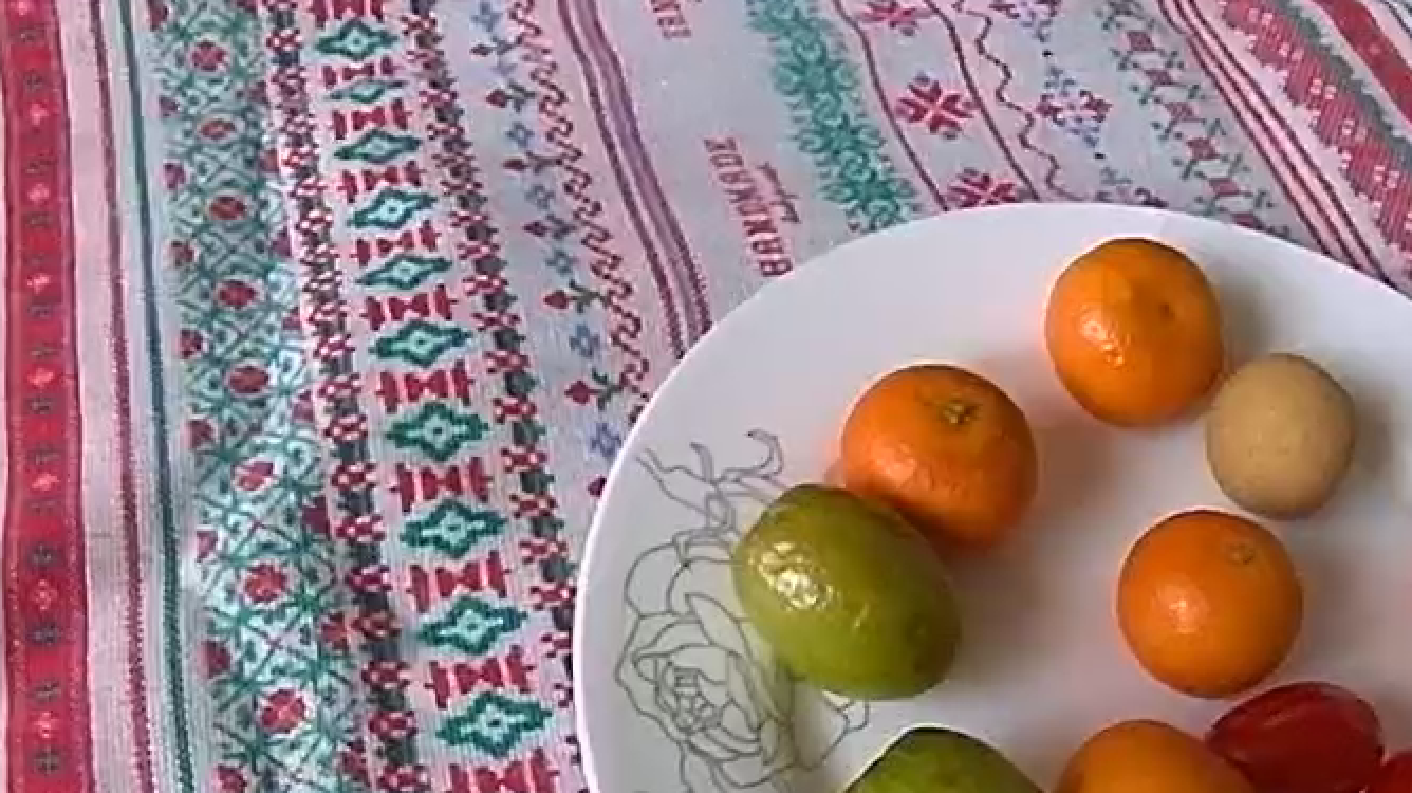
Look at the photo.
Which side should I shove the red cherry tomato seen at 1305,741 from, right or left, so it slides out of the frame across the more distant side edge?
right
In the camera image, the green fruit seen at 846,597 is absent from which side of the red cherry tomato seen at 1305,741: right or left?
right
